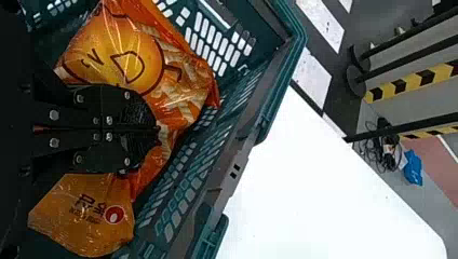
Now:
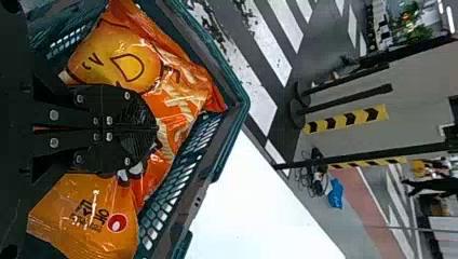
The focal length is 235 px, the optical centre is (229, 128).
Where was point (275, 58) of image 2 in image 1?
[324, 22]
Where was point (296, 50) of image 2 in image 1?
[347, 9]
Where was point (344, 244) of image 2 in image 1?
[428, 224]
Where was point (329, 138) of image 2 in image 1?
[400, 104]
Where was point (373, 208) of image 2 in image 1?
out of view
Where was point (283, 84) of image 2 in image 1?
[336, 50]
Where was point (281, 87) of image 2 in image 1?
[334, 54]
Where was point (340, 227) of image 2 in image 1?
[422, 205]
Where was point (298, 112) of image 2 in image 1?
[357, 80]
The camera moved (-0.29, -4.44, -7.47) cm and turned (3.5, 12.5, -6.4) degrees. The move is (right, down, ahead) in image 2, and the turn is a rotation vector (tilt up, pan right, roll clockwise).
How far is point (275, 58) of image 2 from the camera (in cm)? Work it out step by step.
Match in image 1: (324, 22)
Lens distortion: small
Corrected for the turn = (324, 22) rotated by (-3.5, -12.5, 6.4) degrees = (276, 52)
Parallax in y = 52 - 58 = -6 px, too small to triangulate
Depth by eye ≈ 246.5 cm
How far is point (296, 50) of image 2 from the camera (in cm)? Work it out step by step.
Match in image 1: (347, 9)
Lens distortion: small
Corrected for the turn = (347, 9) rotated by (-3.5, -12.5, 6.4) degrees = (296, 45)
Parallax in y = 45 - 50 = -5 px, too small to triangulate
Depth by eye ≈ 294.0 cm
